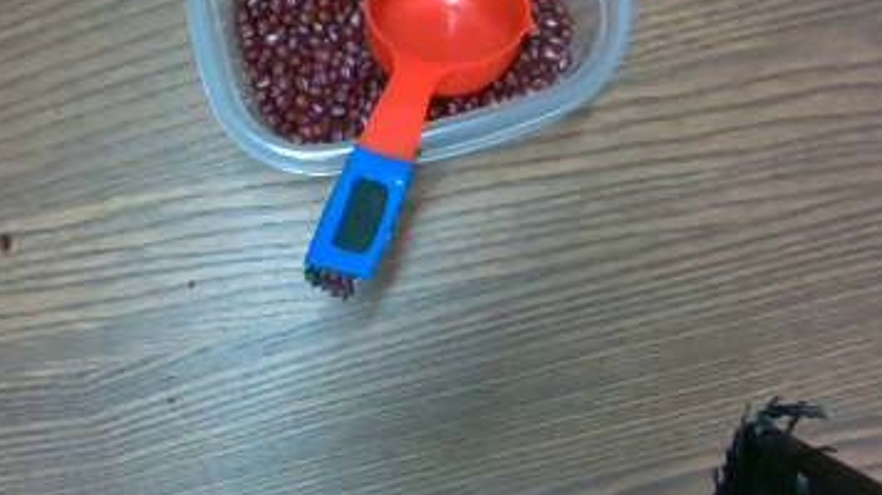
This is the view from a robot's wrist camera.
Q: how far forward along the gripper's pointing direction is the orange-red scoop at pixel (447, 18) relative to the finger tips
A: 261mm.
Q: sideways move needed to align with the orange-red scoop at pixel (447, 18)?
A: 45mm to the right.
